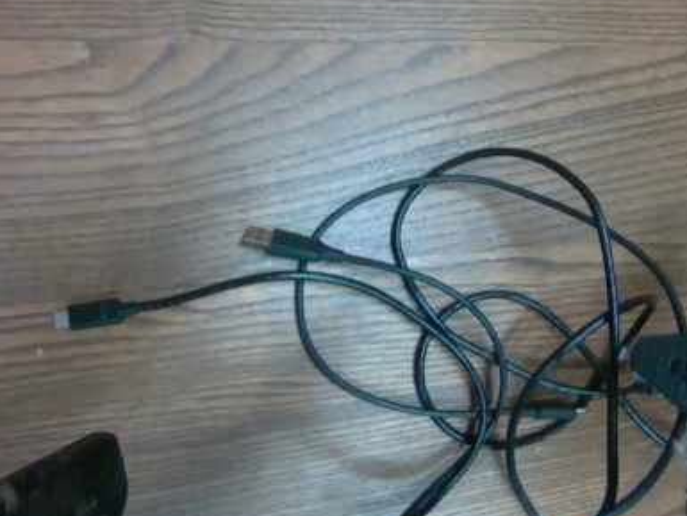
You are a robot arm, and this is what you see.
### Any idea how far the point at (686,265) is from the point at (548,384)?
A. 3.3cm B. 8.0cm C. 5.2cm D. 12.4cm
D.

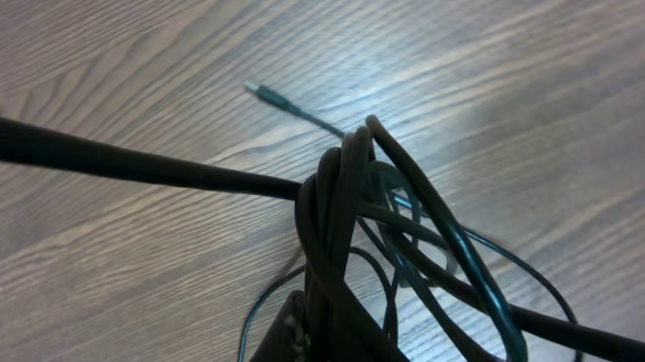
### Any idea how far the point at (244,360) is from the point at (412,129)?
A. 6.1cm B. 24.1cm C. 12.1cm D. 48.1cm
B.

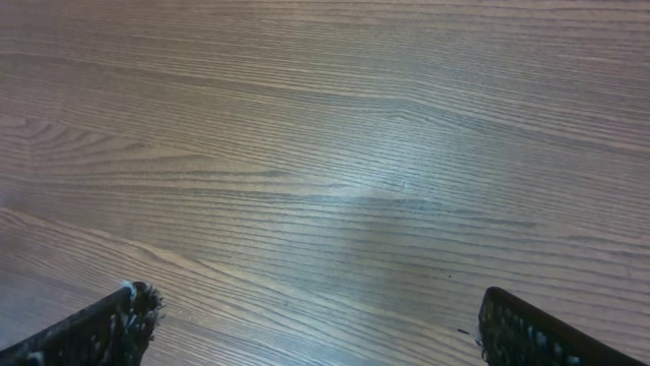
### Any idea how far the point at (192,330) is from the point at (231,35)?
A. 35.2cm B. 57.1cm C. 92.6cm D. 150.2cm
A.

